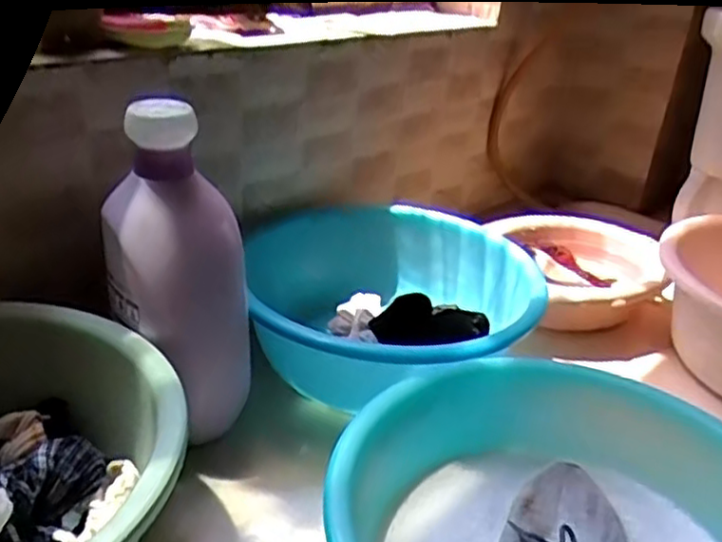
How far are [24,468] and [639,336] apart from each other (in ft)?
2.509

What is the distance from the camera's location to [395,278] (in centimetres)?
98.4

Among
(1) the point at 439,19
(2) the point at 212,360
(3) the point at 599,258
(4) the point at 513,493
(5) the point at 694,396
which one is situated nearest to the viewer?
(4) the point at 513,493

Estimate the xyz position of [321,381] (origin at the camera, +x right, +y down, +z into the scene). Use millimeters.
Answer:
(-42, 117, 738)

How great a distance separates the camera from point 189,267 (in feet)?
2.132

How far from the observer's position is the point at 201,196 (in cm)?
64.7

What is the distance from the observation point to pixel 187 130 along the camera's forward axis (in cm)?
63.6

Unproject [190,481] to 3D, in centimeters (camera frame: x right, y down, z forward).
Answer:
(-16.8, 20.7, 68.3)

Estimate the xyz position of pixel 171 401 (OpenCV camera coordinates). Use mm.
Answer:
(-155, 107, 569)

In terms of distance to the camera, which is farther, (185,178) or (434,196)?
(434,196)

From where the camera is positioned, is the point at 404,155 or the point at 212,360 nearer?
the point at 212,360

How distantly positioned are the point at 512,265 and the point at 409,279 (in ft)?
0.569

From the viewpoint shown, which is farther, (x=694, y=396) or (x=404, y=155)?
(x=404, y=155)

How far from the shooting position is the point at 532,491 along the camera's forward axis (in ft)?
2.050

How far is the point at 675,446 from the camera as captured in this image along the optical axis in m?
0.631

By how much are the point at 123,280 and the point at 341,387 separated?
9.68 inches

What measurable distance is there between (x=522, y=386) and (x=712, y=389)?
32.4 centimetres

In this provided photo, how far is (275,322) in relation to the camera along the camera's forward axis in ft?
2.315

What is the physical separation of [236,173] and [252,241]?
0.293 feet

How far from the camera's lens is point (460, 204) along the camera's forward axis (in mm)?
1300

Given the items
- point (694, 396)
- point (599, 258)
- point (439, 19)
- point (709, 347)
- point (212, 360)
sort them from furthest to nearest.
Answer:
1. point (439, 19)
2. point (599, 258)
3. point (694, 396)
4. point (709, 347)
5. point (212, 360)

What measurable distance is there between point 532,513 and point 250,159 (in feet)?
1.724

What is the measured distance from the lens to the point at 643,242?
1.042 m
